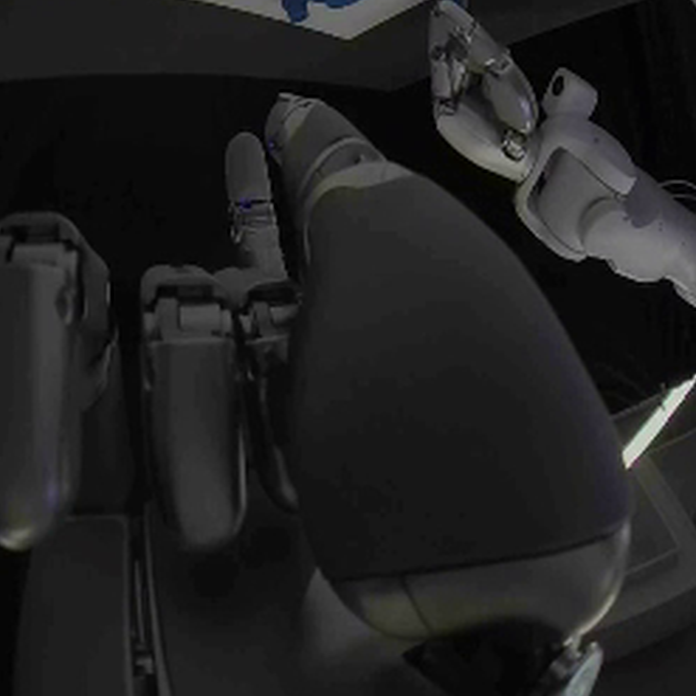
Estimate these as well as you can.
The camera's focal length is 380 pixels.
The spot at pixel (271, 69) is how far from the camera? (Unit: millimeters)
380 mm

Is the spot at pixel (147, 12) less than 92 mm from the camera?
no

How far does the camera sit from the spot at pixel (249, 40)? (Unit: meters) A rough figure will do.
0.29 m

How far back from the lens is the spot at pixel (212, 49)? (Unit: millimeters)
278 mm

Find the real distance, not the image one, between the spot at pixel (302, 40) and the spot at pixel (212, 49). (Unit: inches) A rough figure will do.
4 in

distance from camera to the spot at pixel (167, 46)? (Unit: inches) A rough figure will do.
9 in

